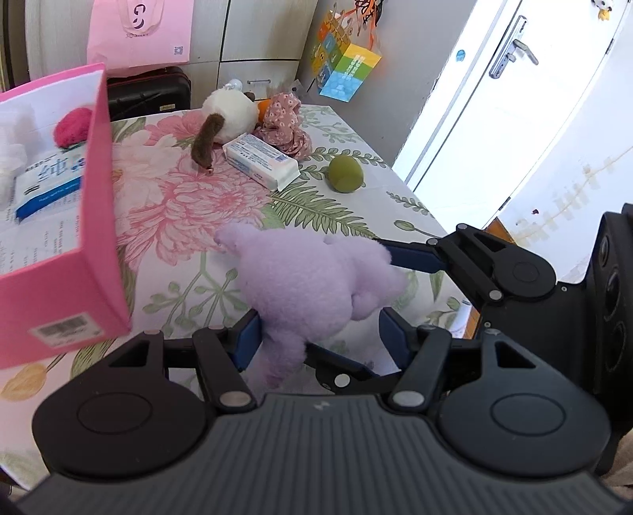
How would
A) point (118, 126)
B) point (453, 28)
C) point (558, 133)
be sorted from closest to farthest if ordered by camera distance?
point (118, 126), point (453, 28), point (558, 133)

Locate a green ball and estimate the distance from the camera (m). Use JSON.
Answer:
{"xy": [345, 174], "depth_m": 0.333}

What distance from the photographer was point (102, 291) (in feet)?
0.436

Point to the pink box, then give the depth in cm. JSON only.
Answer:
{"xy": [91, 222], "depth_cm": 13.2}

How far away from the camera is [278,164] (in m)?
0.315

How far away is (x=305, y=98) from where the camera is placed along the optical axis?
1088mm

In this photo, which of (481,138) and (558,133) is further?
(558,133)

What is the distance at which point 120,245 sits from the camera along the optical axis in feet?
0.742

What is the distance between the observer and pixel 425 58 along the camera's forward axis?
600 mm

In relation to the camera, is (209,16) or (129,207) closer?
(129,207)

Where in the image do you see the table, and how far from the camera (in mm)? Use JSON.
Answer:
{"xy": [356, 214], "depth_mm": 338}

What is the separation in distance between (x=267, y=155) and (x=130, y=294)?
0.208 metres

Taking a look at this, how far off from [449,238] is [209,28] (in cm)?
102.0

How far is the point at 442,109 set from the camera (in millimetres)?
680

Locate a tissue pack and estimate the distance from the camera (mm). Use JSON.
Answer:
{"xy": [261, 161], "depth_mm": 315}

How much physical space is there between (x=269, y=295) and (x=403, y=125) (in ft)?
2.384

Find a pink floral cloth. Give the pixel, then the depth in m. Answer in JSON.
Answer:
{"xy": [285, 123], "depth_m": 0.309}

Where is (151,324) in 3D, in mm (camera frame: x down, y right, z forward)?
(62, -130, 197)

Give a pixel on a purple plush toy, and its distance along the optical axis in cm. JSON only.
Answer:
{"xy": [313, 285], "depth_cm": 14.7}

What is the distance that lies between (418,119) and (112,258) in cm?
73.3

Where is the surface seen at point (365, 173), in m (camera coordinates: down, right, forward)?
(-0.098, 0.064, 0.398)

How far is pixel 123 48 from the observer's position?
0.540m

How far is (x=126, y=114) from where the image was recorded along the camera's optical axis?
0.637m
